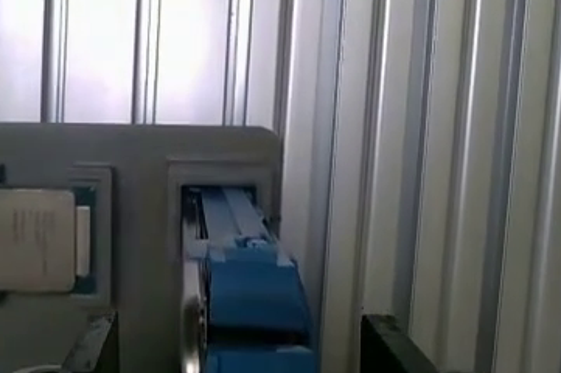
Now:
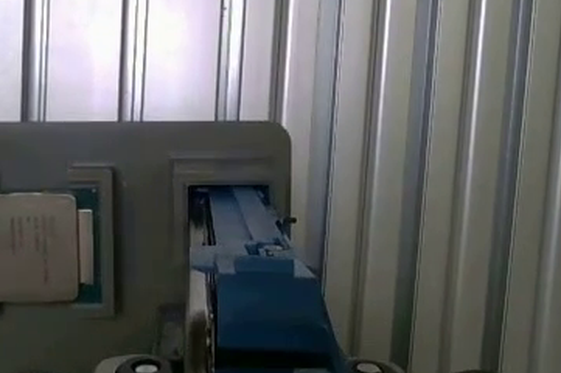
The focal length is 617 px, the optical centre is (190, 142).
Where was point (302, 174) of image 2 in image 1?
[304, 171]
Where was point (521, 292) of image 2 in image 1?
[514, 285]
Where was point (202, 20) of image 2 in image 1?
[210, 26]
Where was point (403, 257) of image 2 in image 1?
[401, 250]
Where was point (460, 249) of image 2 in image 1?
[456, 243]
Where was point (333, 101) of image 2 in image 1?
[334, 102]
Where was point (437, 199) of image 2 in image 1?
[433, 195]
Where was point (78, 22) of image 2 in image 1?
[93, 27]
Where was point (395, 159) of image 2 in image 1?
[393, 157]
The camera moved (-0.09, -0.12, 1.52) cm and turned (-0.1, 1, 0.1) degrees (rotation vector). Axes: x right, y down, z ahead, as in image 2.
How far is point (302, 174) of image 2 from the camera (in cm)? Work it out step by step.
Match in image 1: (304, 171)
Lens distortion: small
With the camera's turn undone = (304, 171) rotated by (0.1, -1, -0.1) degrees = (293, 170)
Shift in x = 293 - 302 = -9 px, too small to triangulate
Estimated depth ≈ 25.6 cm
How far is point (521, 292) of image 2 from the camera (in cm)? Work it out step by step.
Match in image 1: (514, 285)
Lens distortion: small
With the camera's turn undone = (514, 285) rotated by (0.1, -1, -0.1) degrees = (501, 282)
Shift in x = 501 - 521 = -20 px
Pixels from centre = 501 - 190 = 311 px
Depth = (focal length × move right - pixels from centre × move ahead) / shift = (617 × (-0.09) - 311 × 1.52) / (-20) = (-55.53 - 472.72) / (-20) = -528.25 / (-20) = 26.4 cm
